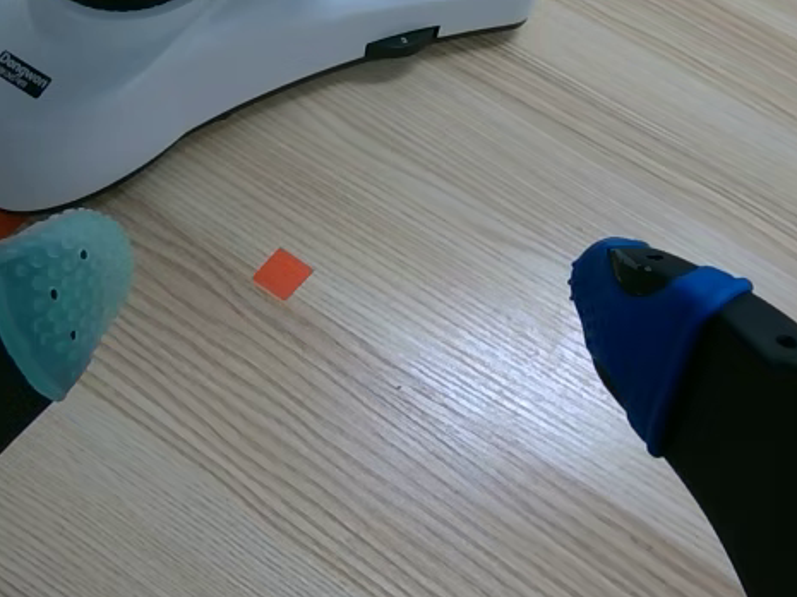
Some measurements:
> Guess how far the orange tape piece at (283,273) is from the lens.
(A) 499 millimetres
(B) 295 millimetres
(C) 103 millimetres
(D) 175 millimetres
(B)
